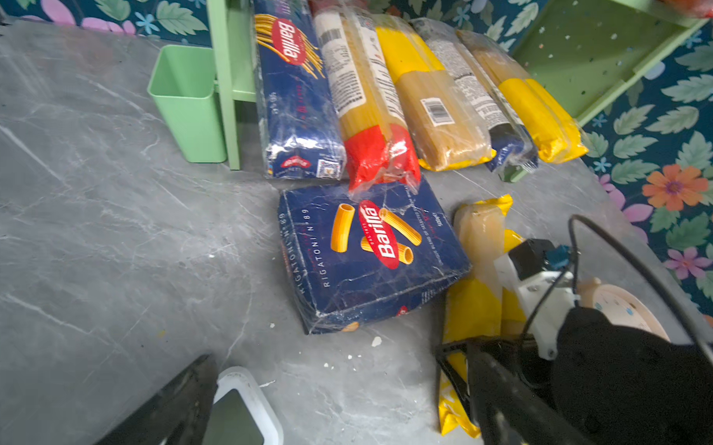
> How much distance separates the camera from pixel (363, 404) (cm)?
26.9 centimetres
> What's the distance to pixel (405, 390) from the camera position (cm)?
28.8 centimetres
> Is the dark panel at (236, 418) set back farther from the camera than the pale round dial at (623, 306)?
no
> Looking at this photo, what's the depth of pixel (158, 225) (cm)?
29.6 centimetres
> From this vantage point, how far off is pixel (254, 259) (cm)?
30.8 centimetres
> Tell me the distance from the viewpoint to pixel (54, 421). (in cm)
19.9 centimetres
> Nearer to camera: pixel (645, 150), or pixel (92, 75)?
pixel (92, 75)
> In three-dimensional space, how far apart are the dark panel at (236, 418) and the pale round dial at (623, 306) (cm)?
53.2 centimetres
